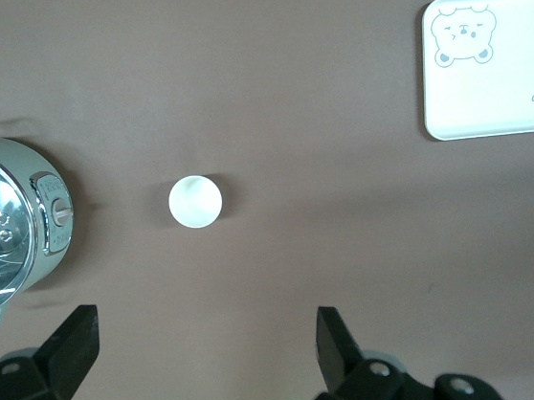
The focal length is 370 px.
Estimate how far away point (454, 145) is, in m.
0.611
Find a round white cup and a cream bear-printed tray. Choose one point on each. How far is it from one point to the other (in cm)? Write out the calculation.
Round white cup: at (194, 199), depth: about 60.7 cm
Cream bear-printed tray: at (478, 34), depth: about 58.5 cm
Difference in the image plane: about 52.3 cm
Depth difference = 60.7 - 58.5 = 2.2 cm
Total distance = sqrt(difference in the image plane^2 + depth difference^2) = sqrt(52.3^2 + 2.2^2) = 52.3 cm
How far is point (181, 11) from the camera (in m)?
0.582
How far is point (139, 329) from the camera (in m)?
0.658
